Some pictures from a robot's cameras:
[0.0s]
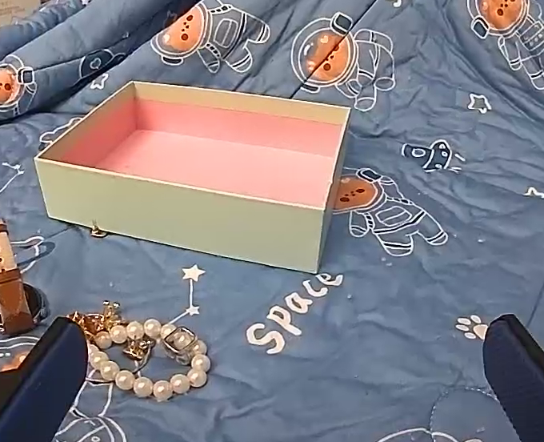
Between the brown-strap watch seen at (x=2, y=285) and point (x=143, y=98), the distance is 10.0 in.
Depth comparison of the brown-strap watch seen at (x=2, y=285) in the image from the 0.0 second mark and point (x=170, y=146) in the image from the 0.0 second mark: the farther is point (x=170, y=146) in the image from the 0.0 second mark.
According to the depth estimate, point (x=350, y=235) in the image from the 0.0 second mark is 13.2 in from the camera.
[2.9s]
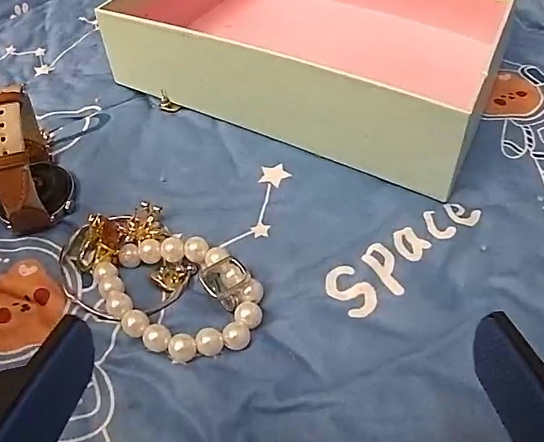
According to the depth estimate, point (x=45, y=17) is 12.6 in from the camera.
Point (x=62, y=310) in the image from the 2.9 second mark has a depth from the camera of 6.8 in.
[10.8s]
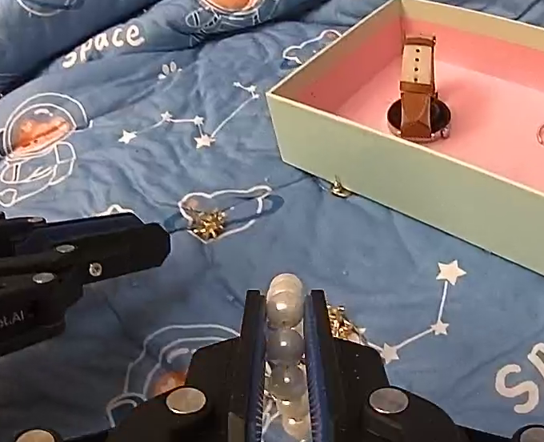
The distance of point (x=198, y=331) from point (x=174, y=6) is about 11.0 in.
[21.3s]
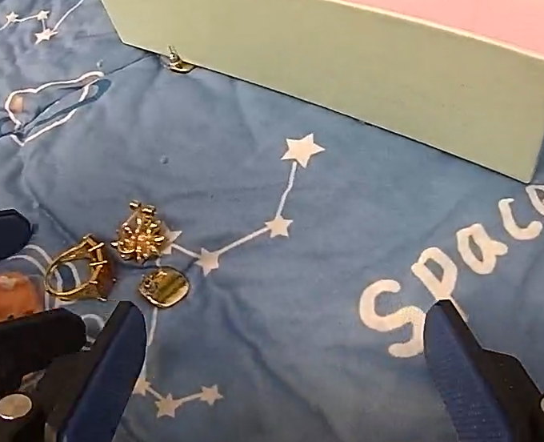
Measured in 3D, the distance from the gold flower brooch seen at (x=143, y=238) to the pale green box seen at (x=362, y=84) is 3.4 in.
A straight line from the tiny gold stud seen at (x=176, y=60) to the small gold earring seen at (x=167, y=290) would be 4.3 in long.
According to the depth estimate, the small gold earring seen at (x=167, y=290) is 5.7 in from the camera.
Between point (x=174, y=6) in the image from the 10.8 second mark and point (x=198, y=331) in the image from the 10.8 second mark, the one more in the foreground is point (x=198, y=331) in the image from the 10.8 second mark.
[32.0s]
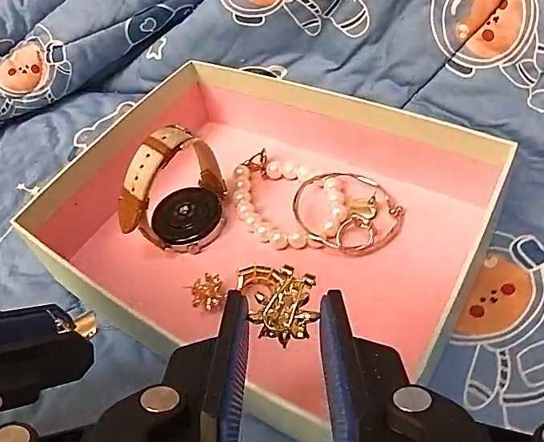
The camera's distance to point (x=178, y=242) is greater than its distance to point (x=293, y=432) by 3.2 in.
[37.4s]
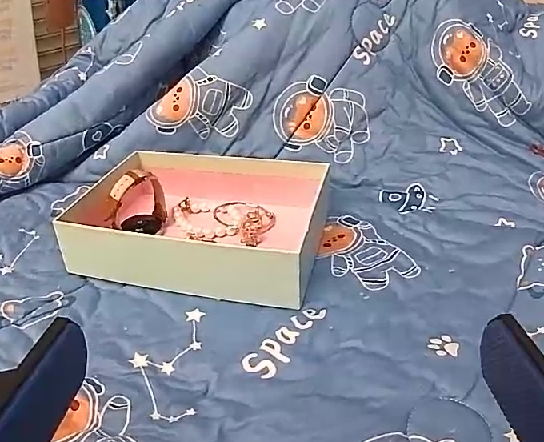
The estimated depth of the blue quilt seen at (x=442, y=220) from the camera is 17.5 in.
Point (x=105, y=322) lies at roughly 13.1 in from the camera.
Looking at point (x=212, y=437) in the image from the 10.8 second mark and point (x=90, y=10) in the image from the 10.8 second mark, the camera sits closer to point (x=212, y=437) in the image from the 10.8 second mark.
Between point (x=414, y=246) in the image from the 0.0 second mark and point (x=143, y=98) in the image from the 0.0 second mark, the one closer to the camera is point (x=414, y=246) in the image from the 0.0 second mark.
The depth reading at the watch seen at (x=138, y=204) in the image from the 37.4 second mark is 19.2 in.
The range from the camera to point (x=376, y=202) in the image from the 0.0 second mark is 14.5 in.
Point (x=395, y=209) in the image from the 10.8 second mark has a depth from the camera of 9.9 in.
